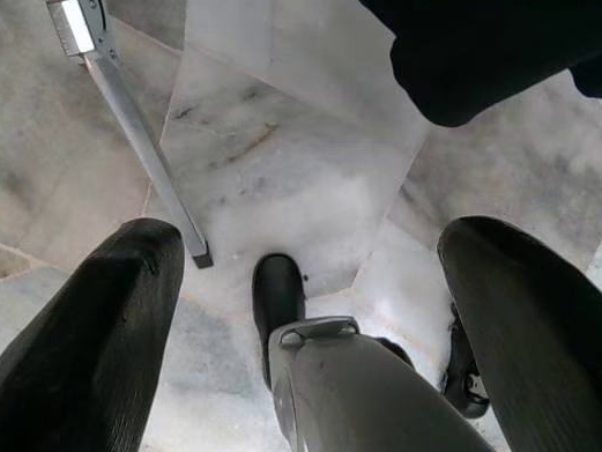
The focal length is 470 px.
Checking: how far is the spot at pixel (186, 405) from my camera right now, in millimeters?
roughly 643 mm

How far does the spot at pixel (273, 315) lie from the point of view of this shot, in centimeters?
roughly 60.2 cm

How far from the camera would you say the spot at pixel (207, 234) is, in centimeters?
roughly 63.7 cm

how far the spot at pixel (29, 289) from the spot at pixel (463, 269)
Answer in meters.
roughly 0.662 m

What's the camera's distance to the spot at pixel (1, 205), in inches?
roughly 24.0 in

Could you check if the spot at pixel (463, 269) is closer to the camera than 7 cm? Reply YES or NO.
NO

